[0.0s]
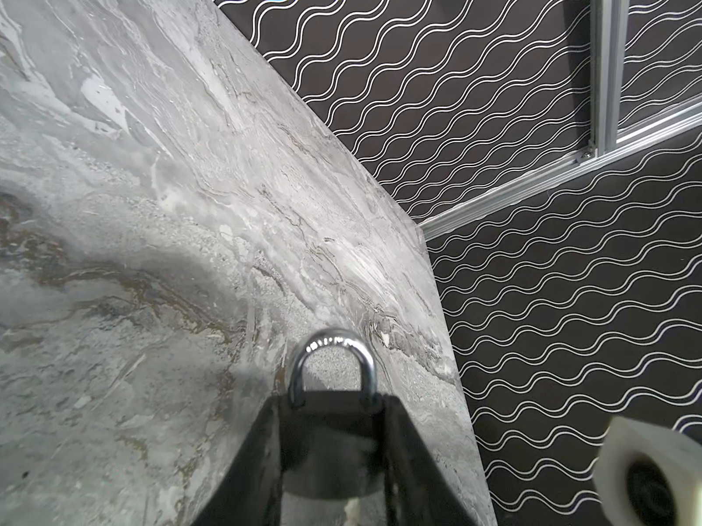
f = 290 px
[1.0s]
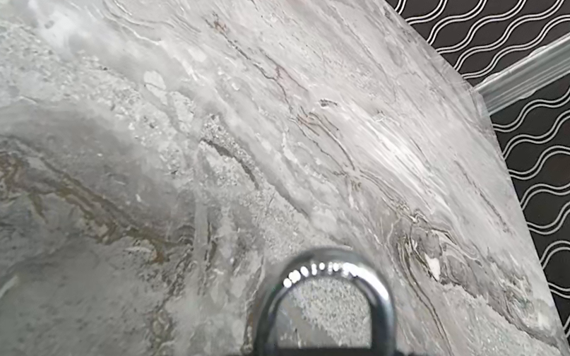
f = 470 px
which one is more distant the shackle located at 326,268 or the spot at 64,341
the spot at 64,341

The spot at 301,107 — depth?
31.8 cm

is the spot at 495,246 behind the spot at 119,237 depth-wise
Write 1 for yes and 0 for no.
1

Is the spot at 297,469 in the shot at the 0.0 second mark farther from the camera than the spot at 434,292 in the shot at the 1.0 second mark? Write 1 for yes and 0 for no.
0

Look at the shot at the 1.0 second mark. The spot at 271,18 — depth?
33.3 cm

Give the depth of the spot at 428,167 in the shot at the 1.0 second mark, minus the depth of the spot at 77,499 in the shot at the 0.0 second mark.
31.6 cm

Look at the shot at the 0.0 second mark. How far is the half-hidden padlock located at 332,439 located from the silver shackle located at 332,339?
2.5 cm

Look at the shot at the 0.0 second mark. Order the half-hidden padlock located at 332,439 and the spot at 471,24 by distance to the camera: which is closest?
the half-hidden padlock located at 332,439

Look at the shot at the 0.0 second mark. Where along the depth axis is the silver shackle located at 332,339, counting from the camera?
8.6 cm

